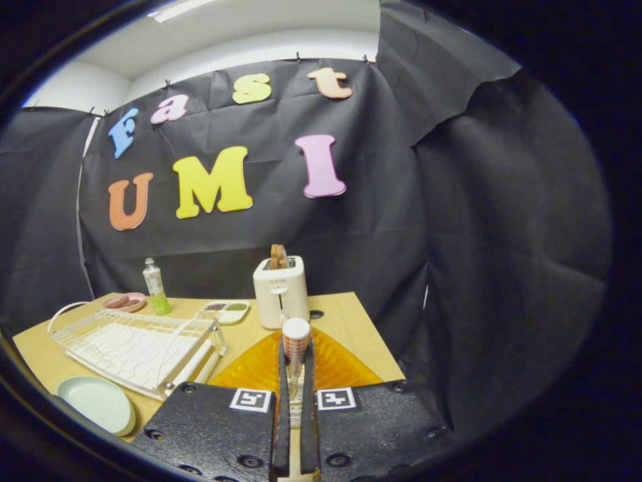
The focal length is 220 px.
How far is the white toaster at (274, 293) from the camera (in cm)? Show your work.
Real span ~ 12.3 cm
Edges: (255, 296), (306, 289)
Apparent span = sqrt((306 - 255)**2 + (296 - 289)**2) = 51 px
Distance = focal length * real span / apparent span = 220 * 12.3 / 51 = 53.1 cm
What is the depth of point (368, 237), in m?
0.851
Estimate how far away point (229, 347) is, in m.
0.426
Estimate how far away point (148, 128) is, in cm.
78.8
